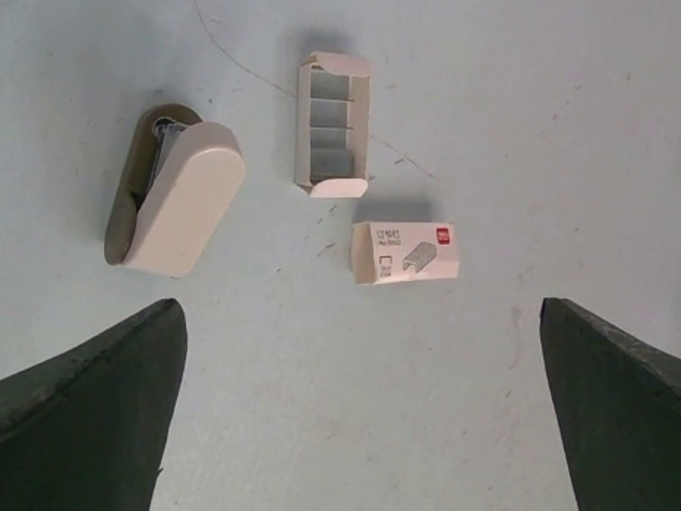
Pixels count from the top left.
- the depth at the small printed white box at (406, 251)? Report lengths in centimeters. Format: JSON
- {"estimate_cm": 30.8}
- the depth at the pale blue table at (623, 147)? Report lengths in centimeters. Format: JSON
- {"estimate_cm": 43.6}
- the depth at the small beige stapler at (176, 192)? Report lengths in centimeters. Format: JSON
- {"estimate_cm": 20.9}
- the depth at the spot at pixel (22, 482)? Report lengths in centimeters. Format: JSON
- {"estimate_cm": 8.2}
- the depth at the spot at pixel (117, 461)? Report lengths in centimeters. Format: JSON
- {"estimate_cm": 11.2}
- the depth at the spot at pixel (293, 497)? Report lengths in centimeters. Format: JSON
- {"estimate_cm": 31.8}
